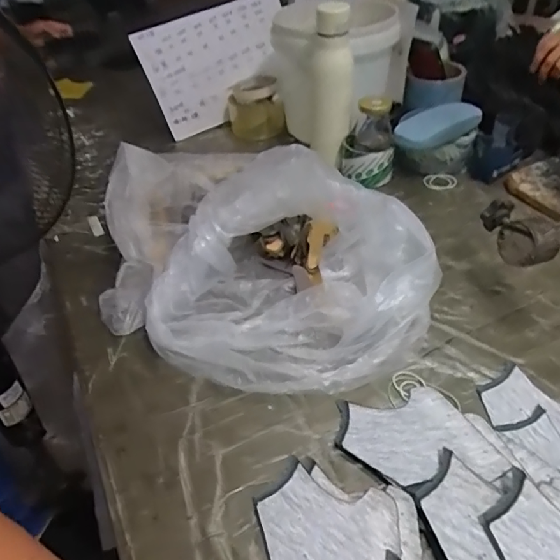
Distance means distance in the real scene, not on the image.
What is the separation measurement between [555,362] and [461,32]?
0.871 metres

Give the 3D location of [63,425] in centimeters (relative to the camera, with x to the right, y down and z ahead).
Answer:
(-35.9, 24.1, 80.5)

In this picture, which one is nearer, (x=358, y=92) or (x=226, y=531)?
(x=226, y=531)

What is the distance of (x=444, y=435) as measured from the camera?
1.412 feet

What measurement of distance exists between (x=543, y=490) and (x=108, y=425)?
0.378 m

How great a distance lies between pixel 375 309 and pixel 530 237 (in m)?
0.173

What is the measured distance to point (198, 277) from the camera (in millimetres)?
564

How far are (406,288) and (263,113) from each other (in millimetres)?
528

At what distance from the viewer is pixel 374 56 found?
765mm

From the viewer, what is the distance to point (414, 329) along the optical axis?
0.504 m

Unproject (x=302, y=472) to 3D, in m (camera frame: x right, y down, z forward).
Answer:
(0.020, 0.166, 0.419)

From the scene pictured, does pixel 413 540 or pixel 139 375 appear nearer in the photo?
pixel 413 540

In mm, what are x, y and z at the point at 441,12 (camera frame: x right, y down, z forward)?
(350, -580, 1053)

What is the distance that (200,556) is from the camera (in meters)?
0.371

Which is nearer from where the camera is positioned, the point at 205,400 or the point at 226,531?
the point at 226,531

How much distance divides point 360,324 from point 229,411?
158 millimetres

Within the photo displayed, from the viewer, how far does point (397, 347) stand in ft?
1.610

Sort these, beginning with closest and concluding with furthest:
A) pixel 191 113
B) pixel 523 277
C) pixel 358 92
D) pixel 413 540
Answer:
pixel 413 540
pixel 523 277
pixel 358 92
pixel 191 113

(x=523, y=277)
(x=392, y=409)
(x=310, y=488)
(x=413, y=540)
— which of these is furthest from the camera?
(x=523, y=277)

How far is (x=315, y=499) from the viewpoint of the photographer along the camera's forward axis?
0.401 meters

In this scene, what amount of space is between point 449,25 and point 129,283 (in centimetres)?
92.5

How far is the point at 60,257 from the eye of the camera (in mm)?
676

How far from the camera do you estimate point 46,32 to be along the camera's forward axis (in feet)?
3.763
